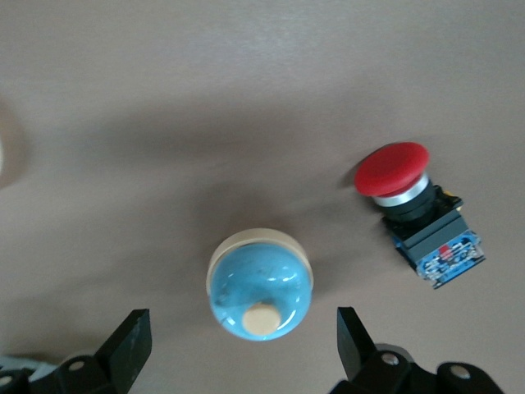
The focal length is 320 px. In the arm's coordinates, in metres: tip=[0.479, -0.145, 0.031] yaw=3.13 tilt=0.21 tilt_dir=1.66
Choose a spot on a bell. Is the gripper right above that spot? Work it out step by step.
Bell: pixel (259, 282)
Spot straight below the gripper: (243, 313)
Gap right in the image ≈ 0.009 m
Gap up in the image ≈ 0.014 m
Image right, in the arm's axes = (cos(yaw), sin(yaw)) = (cos(3.13), sin(3.13)) = (-1.000, 0.012)
Image up, in the arm's axes = (-sin(yaw), cos(yaw)) = (-0.012, -1.000)
Move = gap right · image right + gap up · image up = 0.009 · (-1.000, 0.012) + 0.014 · (-0.012, -1.000) = (-0.009, -0.014) m
New position = tip + move = (0.479, -0.145) + (-0.009, -0.014) = (0.470, -0.159) m
Length of the move = √((-0.009)² + (-0.014)²) = 0.017 m
Lined up (within 0.02 m)? 0.017 < 0.02, so yes
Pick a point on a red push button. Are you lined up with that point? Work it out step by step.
Red push button: pixel (410, 208)
Spot straight below the gripper: (243, 313)
Gap right in the image ≈ 0.082 m
Gap up in the image ≈ 0.054 m
Image right, in the arm's axes = (cos(yaw), sin(yaw)) = (cos(3.13), sin(3.13)) = (-1.000, 0.012)
Image up, in the arm's axes = (-sin(yaw), cos(yaw)) = (-0.012, -1.000)
Move = gap right · image right + gap up · image up = 0.082 · (-1.000, 0.012) + 0.054 · (-0.012, -1.000) = (-0.083, -0.053) m
New position = tip + move = (0.479, -0.145) + (-0.083, -0.053) = (0.396, -0.198) m
Length of the move = √((-0.083)² + (-0.053)²) = 0.098 m
Lined up (within 0.02 m)? 0.098 ≥ 0.02, so no
